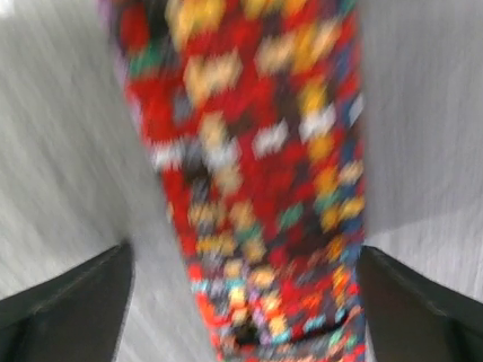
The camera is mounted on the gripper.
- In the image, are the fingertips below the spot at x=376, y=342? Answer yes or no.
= no
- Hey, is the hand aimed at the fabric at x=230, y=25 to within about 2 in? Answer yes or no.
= no
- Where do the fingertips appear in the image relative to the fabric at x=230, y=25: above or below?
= below
